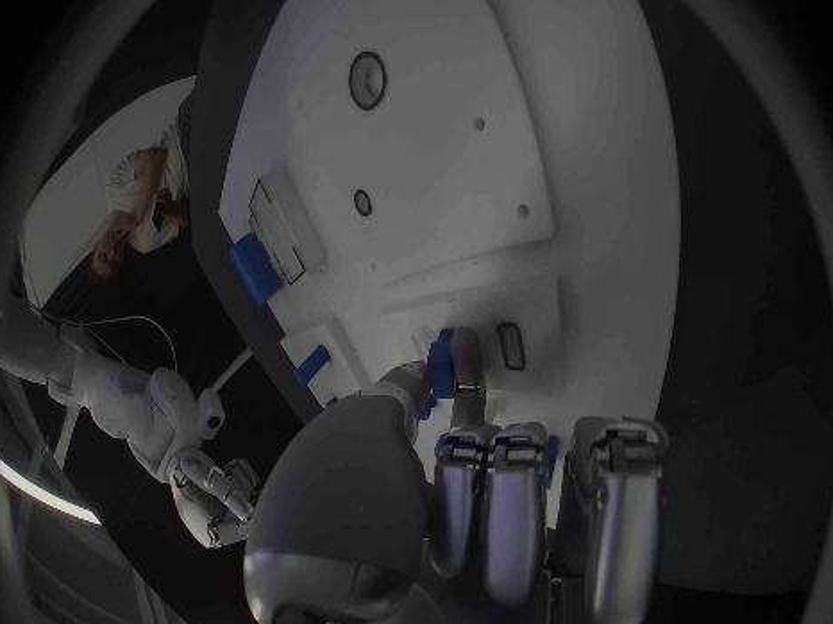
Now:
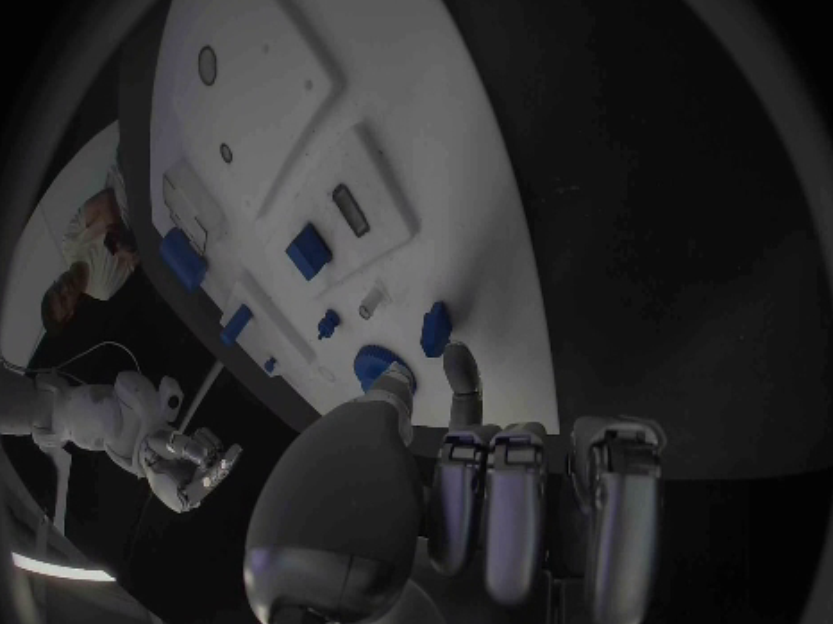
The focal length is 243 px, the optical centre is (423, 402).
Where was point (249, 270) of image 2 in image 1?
[338, 317]
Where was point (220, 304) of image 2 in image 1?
[285, 327]
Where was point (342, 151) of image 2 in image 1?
[530, 296]
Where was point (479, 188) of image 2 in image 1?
[630, 381]
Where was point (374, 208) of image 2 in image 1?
[538, 359]
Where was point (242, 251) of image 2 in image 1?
[336, 296]
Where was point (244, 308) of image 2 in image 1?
[321, 349]
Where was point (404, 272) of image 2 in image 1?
[532, 404]
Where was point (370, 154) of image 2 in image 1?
[558, 317]
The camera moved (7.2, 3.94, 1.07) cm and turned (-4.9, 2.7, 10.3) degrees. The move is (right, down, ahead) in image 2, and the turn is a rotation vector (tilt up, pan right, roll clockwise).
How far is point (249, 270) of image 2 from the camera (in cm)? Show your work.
In image 1: (338, 317)
Lens distortion: too large to triangulate
Depth by eye ≈ 19.0 cm
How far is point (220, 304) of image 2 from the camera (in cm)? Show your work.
In image 1: (285, 327)
Lens distortion: too large to triangulate
Depth by eye ≈ 26.3 cm
